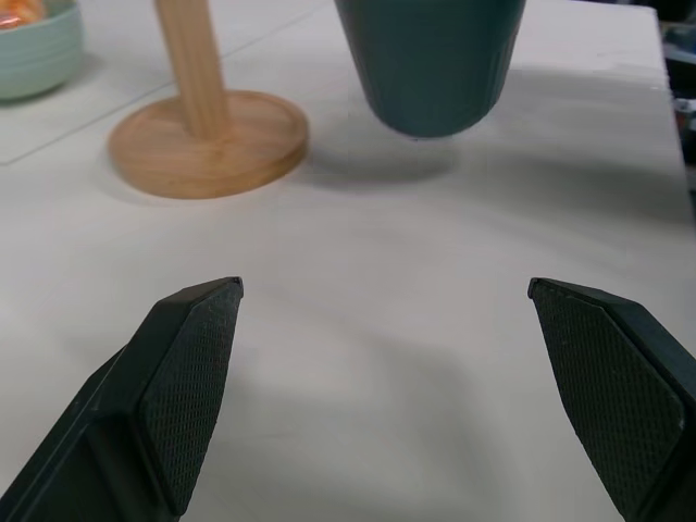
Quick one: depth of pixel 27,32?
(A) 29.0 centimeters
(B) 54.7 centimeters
A
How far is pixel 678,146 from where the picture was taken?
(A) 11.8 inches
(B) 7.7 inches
A
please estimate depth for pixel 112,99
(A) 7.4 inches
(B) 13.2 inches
B
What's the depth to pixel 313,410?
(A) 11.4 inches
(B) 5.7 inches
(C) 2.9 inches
B
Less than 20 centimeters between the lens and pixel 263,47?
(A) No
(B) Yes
A
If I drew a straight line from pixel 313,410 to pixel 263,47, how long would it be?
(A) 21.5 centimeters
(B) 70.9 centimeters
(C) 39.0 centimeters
C
